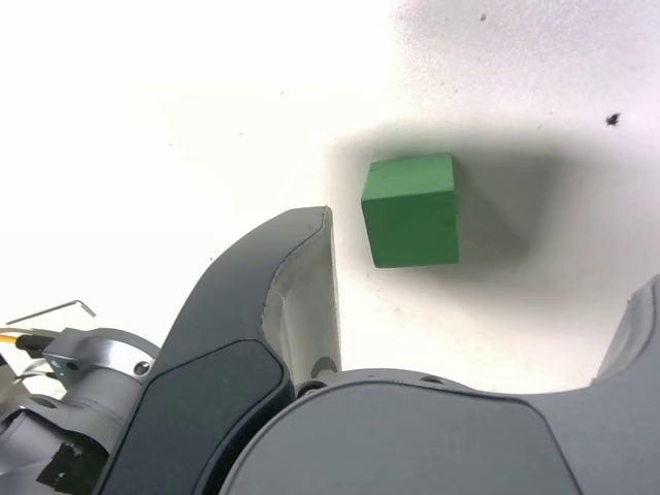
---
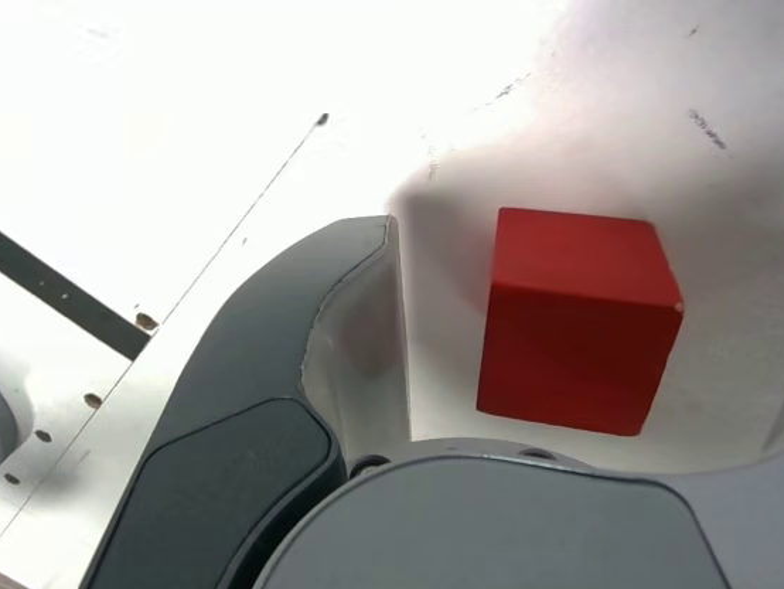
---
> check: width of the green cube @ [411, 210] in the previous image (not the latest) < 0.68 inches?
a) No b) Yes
a) No
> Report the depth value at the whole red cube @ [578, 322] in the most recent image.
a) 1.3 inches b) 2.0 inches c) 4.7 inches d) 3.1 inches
c) 4.7 inches
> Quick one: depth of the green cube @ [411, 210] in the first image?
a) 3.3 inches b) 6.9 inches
b) 6.9 inches
